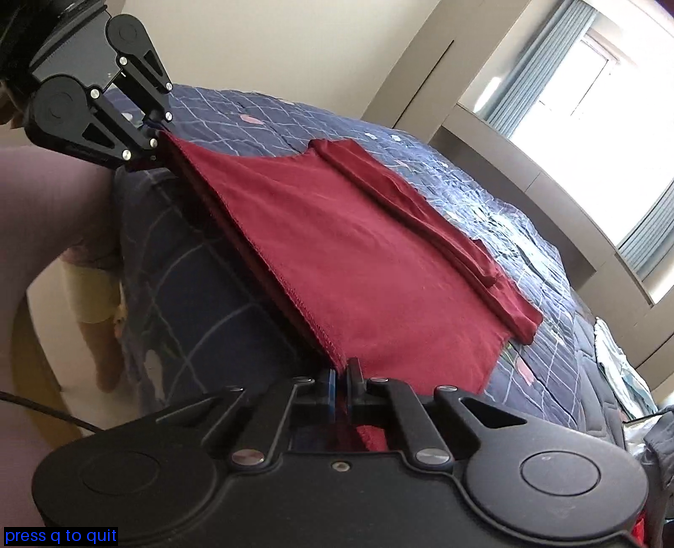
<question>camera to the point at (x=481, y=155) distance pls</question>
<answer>180.9 cm</answer>
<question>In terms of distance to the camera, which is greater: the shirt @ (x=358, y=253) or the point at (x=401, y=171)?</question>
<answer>The point at (x=401, y=171)</answer>
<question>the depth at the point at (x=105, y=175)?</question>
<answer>27.3 cm</answer>
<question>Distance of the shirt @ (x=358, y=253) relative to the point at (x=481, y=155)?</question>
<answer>194.8 cm</answer>
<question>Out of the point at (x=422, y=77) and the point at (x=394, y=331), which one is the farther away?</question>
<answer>The point at (x=422, y=77)</answer>
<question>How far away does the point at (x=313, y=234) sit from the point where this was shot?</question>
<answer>29.4 cm</answer>
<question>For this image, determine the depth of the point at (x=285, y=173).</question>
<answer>37.7 cm</answer>
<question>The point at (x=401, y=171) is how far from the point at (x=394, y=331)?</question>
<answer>58.2 cm</answer>
